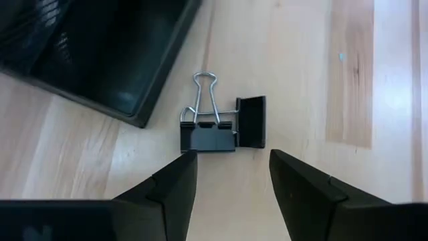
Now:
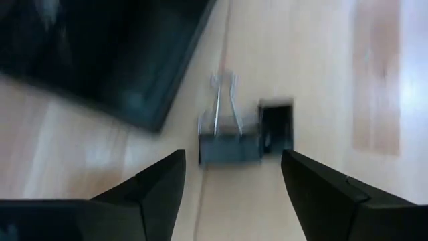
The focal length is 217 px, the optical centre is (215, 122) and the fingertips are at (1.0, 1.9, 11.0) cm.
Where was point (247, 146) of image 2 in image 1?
[223, 135]
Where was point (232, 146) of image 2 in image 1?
[210, 135]
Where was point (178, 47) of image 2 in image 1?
[164, 49]
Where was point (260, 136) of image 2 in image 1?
[236, 124]
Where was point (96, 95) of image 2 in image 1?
[92, 94]
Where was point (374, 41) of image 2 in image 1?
[349, 41]
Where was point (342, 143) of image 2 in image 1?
[315, 135]
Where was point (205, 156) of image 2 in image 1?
[185, 145]
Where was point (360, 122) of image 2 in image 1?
[333, 115]
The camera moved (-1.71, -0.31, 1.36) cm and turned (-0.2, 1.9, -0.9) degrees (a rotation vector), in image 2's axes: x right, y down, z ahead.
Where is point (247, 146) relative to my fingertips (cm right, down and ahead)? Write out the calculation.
In image 1: (223, 135)
Lens distortion: small
Without the rotation = (223, 135) rotated by (0.2, -1.9, 0.9) degrees = (216, 134)
Shift in x = 216 − 247 = -31 px
Pixels from centre = 216 − 215 = 1 px
Depth = (focal length × move right − pixels from centre × move ahead) / shift = (217 × (-1.71) − 1 × 1.36) / (-31) = (-371.07 − 1.36) / (-31) = -372.43 / (-31) = 12.0 cm
Right of the camera = (x − centre x) × depth / focal length = (247 − 215) × 12.0 / 217 = 1.8 cm
Down from the camera = (y − centre y) × depth / focal length = (146 − 122) × 12.0 / 217 = 1.3 cm
From the fingertips = (right, down, depth) − fingertips = (1.8, 1.3, 12.0) − (1.0, 1.9, 11.0) = (0.8, -0.6, 1.0) cm
Would closing now pinch that exact spot? maybe
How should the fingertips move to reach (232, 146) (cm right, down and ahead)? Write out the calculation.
In image 1: (210, 135)
Lens distortion: small
Without the rotation = (210, 135) rotated by (0.2, -1.9, 0.9) degrees = (203, 134)
Shift in x = 203 − 232 = -29 px
Pixels from centre = 203 − 215 = -12 px
Depth = (focal length × move right − pixels from centre × move ahead) / shift = (217 × (-1.71) − (-12) × 1.36) / (-29) = (-371.07 − (-16.32)) / (-29) = -354.75 / (-29) = 12.2 cm
Right of the camera = (x − centre x) × depth / focal length = (232 − 215) × 12.2 / 217 = 1.0 cm
Down from the camera = (y − centre y) × depth / focal length = (146 − 122) × 12.2 / 217 = 1.3 cm
From the fingertips = (right, down, depth) − fingertips = (1.0, 1.3, 12.2) − (1.0, 1.9, 11.0) = (0.0, -0.6, 1.2) cm
Would closing now pinch that exact spot? maybe
